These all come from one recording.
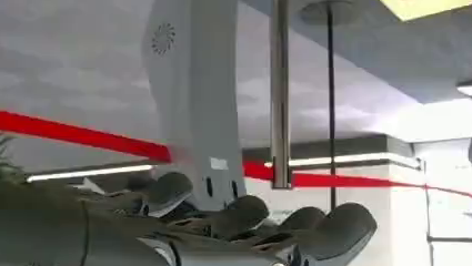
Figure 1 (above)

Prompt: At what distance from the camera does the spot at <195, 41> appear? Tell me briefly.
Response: 124 cm or so.

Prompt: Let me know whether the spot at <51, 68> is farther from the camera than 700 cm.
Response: No.

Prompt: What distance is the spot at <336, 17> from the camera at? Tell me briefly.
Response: Approximately 227 cm.

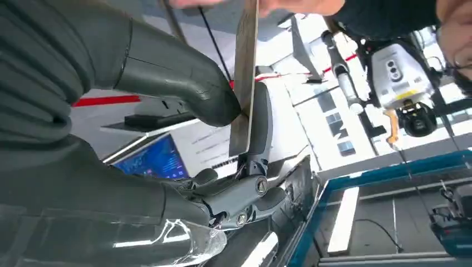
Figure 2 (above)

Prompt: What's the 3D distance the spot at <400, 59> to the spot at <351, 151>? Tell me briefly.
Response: ~406 cm

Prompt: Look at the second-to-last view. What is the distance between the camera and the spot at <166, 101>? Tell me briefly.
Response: Looks like 124 cm.

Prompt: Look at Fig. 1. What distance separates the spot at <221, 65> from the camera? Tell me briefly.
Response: 130 cm, roughly.

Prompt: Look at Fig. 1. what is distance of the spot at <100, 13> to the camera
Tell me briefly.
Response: That's 225 cm.

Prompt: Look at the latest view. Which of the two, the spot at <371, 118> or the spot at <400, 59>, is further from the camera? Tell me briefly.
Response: Looks like the spot at <371, 118>.

